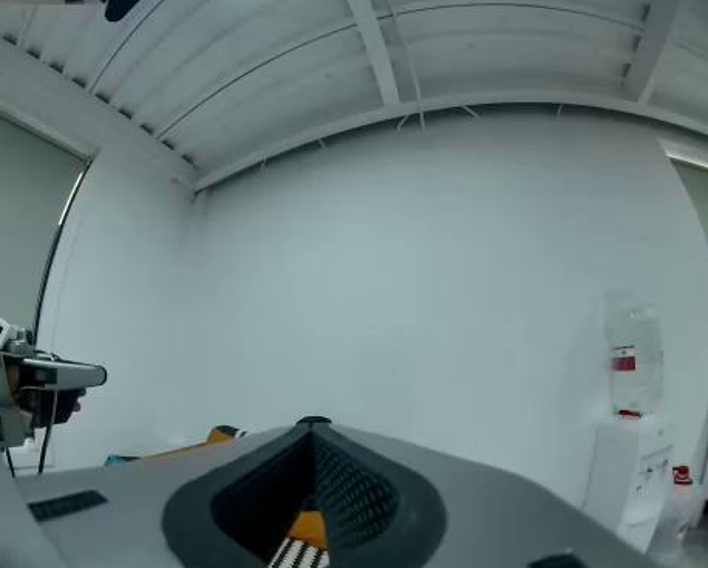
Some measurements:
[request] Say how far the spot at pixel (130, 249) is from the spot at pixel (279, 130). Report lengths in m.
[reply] 1.41
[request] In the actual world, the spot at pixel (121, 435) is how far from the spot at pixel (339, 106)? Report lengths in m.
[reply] 2.76
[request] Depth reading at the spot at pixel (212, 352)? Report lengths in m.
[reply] 1.42
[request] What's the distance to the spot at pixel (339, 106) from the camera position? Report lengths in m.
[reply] 1.42
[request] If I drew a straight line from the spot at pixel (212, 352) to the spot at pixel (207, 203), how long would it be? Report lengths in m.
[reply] 1.38
